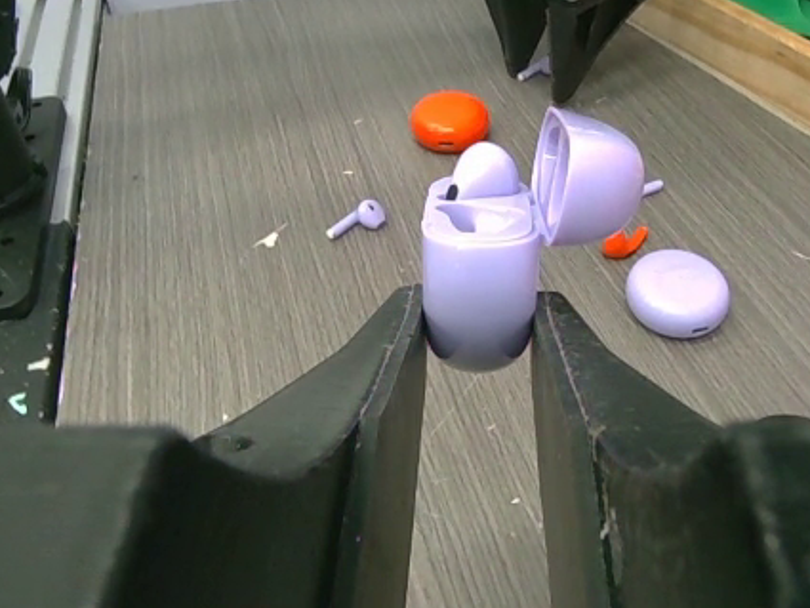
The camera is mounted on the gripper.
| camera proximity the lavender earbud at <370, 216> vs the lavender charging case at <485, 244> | The lavender charging case. |
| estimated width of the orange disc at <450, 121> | 48 mm. |
